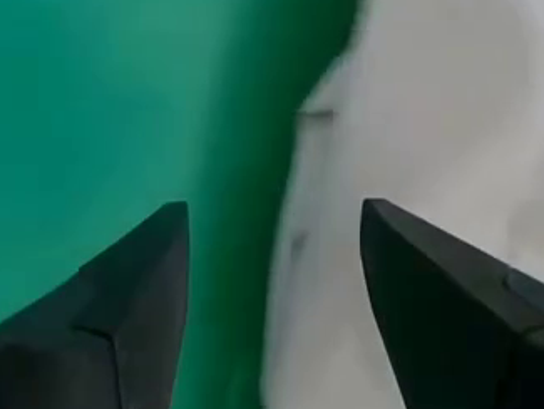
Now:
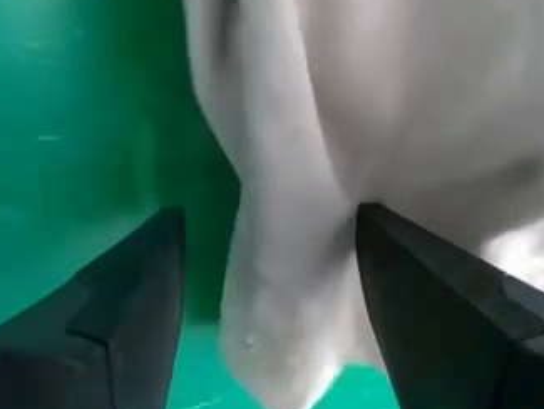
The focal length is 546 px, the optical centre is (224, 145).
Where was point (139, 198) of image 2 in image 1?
[224, 401]
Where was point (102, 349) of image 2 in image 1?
on the gripper
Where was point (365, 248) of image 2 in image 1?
on the gripper
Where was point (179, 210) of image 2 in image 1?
on the gripper
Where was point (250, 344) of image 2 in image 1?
out of view
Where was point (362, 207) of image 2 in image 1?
on the gripper
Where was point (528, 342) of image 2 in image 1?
on the gripper
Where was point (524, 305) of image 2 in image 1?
on the gripper
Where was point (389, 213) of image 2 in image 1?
on the gripper
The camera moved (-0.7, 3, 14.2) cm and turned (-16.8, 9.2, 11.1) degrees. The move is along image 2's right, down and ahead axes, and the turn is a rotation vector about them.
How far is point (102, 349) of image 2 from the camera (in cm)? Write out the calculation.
Match in image 1: it moves with the camera, so can't triangulate
Depth by eye ≈ 5.6 cm
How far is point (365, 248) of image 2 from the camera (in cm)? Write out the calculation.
Match in image 1: it moves with the camera, so can't triangulate
Depth by eye ≈ 11.0 cm
